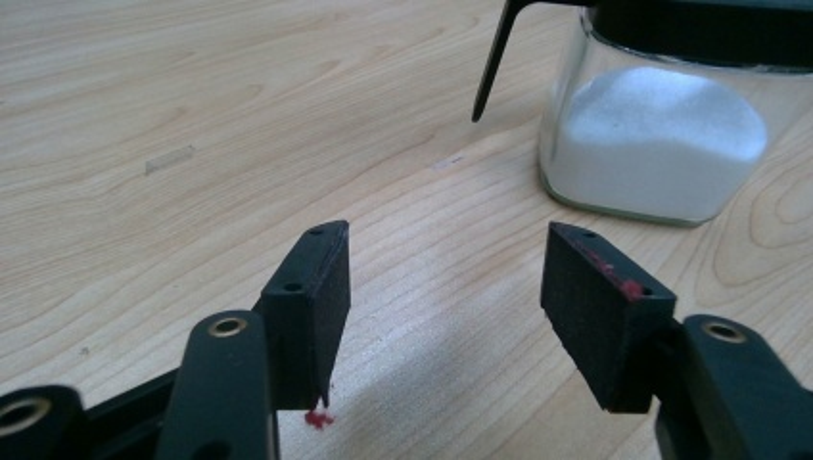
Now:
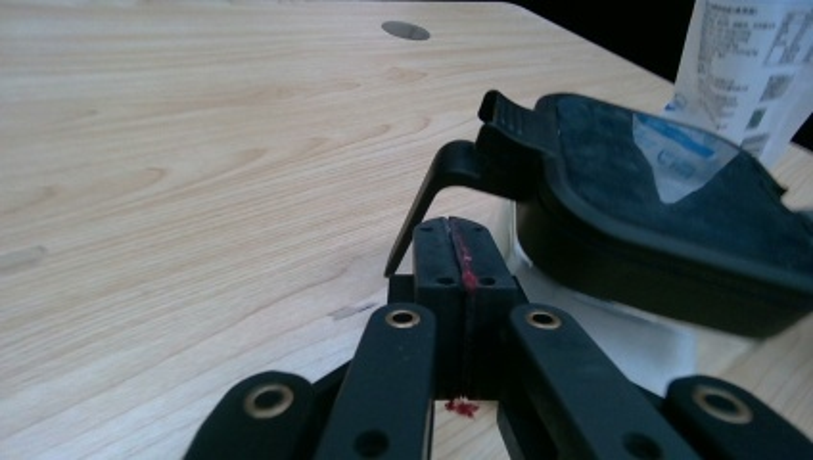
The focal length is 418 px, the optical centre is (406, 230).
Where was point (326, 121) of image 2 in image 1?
[385, 32]
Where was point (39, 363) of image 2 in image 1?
[218, 214]
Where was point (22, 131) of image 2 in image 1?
[144, 73]
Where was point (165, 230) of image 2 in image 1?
[278, 125]
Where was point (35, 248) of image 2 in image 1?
[186, 147]
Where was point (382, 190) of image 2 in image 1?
[449, 77]
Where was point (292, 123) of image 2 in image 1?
[356, 38]
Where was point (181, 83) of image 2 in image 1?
[252, 22]
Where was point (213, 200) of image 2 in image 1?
[309, 100]
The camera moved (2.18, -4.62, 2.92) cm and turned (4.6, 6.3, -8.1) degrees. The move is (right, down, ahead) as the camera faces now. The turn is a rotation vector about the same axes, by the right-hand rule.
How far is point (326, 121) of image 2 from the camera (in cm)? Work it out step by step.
In image 1: (385, 32)
Lens distortion: small
Without the rotation = (385, 32) rotated by (-4.6, -6.3, 8.1) degrees = (365, 66)
Disparity in y = 66 - 121 = -55 px
Pixels from centre = 66 - 230 = -164 px
Depth = (focal length · move down - pixels from centre · move ahead) / disparity = (418 · (-4.62) - (-164) · 2.92) / (-55) = (-1931.16 - (-478.88)) / (-55) = -1452.28 / (-55) = 26.4 cm
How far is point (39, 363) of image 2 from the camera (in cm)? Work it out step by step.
In image 1: (218, 214)
Lens distortion: small
Without the rotation = (218, 214) rotated by (-4.6, -6.3, 8.1) degrees = (162, 216)
Disparity in y = 216 - 363 = -147 px
Pixels from centre = 216 - 230 = -14 px
Depth = (focal length · move down - pixels from centre · move ahead) / disparity = (418 · (-4.62) - (-14) · 2.92) / (-147) = (-1931.16 - (-40.88)) / (-147) = -1890.28 / (-147) = 12.9 cm
